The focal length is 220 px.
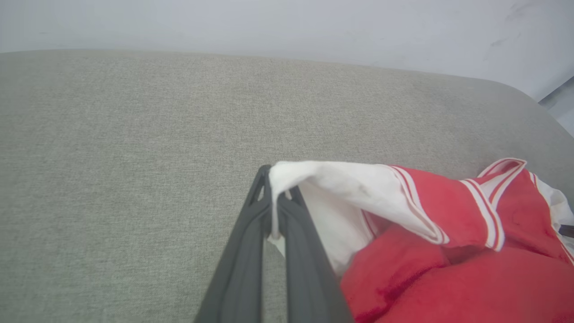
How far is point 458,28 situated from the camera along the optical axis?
53.6 centimetres

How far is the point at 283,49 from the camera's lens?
518 millimetres

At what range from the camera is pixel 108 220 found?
0.171 m

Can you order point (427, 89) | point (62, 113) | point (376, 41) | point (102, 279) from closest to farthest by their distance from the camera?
point (102, 279) → point (62, 113) → point (427, 89) → point (376, 41)

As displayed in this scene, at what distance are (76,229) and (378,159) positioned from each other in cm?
29.0

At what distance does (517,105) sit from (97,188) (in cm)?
68.5

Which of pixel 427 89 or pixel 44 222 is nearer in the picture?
pixel 44 222

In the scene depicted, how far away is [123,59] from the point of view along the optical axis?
298 millimetres

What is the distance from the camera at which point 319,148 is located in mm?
248

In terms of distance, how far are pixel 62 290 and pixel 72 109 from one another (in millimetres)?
185

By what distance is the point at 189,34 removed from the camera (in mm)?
460

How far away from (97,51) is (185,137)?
223 millimetres

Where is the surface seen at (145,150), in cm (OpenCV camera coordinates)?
(-13.8, -0.4, 21.2)

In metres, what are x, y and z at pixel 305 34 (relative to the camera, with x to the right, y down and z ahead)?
(0.043, -0.275, 0.496)

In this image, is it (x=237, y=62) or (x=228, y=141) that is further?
(x=237, y=62)

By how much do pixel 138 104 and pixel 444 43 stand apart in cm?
71.0

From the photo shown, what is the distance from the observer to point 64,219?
16.6cm

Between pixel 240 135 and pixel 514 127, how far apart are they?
45.5 centimetres

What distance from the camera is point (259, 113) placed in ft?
0.871

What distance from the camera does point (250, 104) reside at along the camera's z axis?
27.2 centimetres

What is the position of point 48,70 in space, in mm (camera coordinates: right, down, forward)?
(-306, -109, 264)

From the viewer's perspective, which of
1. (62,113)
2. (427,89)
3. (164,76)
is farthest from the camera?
(427,89)

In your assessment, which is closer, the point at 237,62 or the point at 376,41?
the point at 237,62
